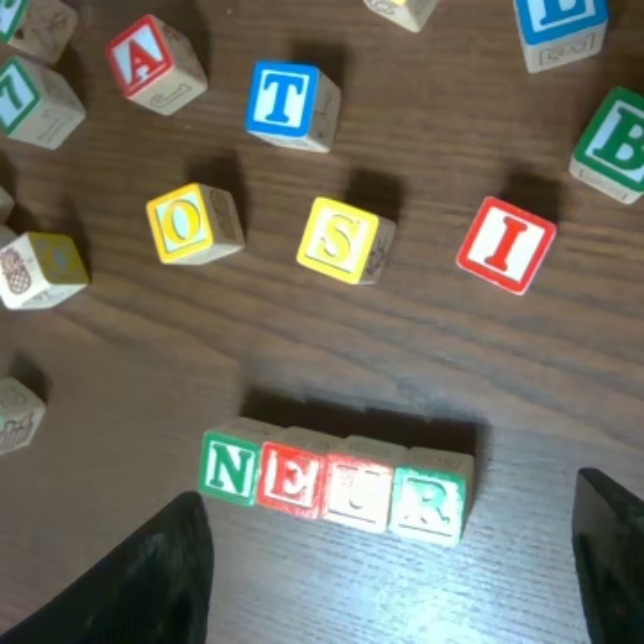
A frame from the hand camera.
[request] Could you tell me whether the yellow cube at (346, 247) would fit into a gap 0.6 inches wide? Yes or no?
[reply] no
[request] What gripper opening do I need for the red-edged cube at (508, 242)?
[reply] Close to 1.2 inches.
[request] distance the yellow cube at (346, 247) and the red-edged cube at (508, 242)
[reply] Close to 2.6 inches.
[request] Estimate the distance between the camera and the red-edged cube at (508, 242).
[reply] I'd estimate 8.8 inches.
